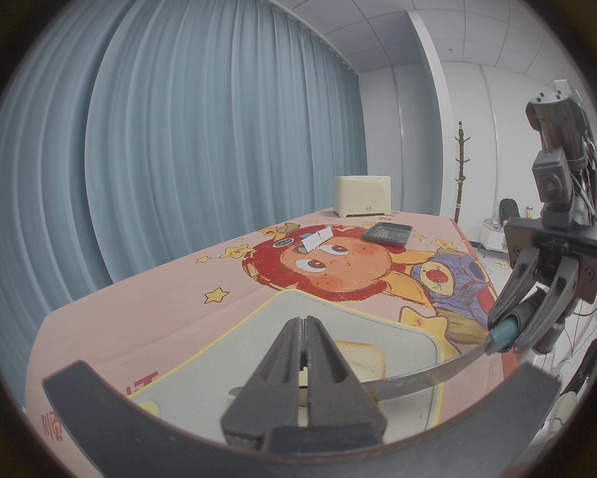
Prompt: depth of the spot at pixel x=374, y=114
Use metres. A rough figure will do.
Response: 2.13m

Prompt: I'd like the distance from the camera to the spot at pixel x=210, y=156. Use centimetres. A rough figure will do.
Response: 76cm

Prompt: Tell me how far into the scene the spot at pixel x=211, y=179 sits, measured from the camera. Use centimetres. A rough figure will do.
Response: 80cm

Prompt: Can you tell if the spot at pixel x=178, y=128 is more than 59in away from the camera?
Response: No

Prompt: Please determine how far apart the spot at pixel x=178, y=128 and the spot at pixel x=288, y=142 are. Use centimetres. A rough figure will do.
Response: 81cm

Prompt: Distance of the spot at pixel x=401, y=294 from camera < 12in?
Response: Yes

